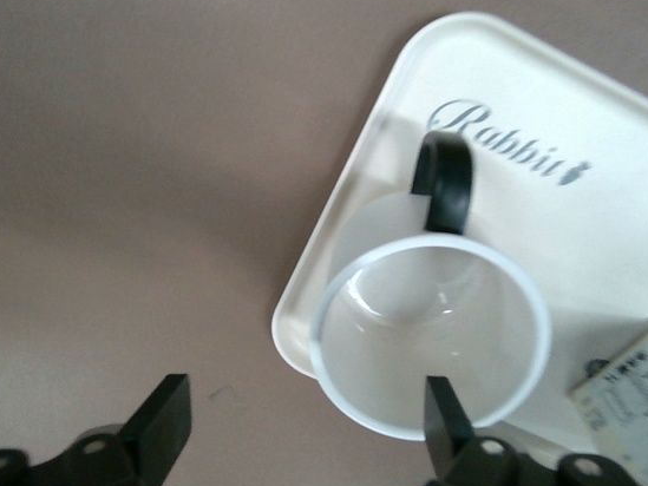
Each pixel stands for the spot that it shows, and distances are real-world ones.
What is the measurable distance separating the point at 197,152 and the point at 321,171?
0.224 feet

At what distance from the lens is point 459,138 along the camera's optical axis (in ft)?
0.582

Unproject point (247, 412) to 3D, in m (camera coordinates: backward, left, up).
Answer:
(-0.310, 0.051, -0.114)

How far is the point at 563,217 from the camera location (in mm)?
243

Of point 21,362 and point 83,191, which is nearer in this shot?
point 83,191

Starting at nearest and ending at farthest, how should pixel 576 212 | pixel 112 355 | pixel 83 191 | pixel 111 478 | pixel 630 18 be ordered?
pixel 111 478
pixel 630 18
pixel 576 212
pixel 83 191
pixel 112 355

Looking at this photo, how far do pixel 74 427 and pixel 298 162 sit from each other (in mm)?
250

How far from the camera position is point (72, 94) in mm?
244

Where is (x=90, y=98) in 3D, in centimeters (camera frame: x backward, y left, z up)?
(-24.3, 12.4, 7.7)

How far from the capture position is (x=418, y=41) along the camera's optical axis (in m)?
0.211

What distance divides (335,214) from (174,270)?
105 mm

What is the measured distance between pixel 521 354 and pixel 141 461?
0.507 ft

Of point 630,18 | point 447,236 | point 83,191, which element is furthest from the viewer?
point 83,191

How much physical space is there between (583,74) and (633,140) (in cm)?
4.5

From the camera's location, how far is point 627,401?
0.254m

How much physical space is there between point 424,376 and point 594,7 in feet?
0.640

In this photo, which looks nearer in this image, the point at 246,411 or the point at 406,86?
the point at 406,86

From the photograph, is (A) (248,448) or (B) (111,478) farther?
(A) (248,448)

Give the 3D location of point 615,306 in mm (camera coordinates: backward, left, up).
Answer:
(-262, -170, -37)

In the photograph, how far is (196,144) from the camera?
0.812 ft

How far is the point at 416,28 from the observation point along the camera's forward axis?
21.8 centimetres

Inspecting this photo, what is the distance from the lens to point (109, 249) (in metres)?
0.275

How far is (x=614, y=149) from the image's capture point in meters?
0.228
